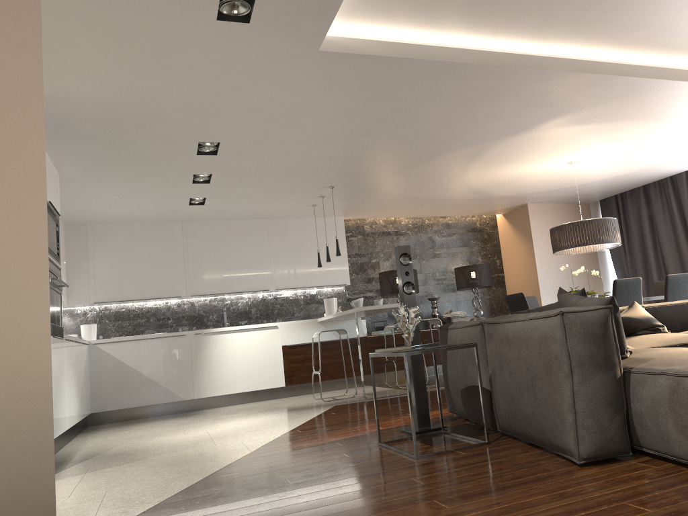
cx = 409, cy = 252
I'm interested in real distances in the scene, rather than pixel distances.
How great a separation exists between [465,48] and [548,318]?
95.3 inches

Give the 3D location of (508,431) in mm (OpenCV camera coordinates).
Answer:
(563, 1020, 3359)

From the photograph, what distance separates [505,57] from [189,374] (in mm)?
5493

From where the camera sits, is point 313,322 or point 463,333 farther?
point 313,322

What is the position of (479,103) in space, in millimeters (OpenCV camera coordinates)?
(596, -1252, 4991)

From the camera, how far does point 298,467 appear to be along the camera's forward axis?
3245 mm

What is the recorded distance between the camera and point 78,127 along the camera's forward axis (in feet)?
15.0

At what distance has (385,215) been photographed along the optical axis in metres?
9.15

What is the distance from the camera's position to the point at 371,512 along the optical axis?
88.6 inches

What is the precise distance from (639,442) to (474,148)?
4093 mm

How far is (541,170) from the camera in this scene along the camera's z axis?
7.49 meters

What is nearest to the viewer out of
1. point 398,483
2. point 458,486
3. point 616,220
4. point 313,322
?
point 458,486

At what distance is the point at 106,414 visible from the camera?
277 inches

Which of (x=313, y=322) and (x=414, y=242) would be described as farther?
(x=414, y=242)

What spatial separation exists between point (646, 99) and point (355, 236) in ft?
16.7

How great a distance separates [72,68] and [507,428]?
11.2 ft

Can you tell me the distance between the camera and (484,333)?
12.0ft

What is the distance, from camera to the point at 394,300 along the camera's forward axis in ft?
30.7

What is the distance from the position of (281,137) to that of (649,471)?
4.04m

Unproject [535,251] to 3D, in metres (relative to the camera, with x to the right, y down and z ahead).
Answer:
(2.00, -0.01, 9.37)

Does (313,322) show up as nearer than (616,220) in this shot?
No

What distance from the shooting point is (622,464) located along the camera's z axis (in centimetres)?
253

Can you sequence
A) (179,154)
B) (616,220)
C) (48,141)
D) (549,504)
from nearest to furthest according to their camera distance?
(549,504) → (48,141) → (179,154) → (616,220)
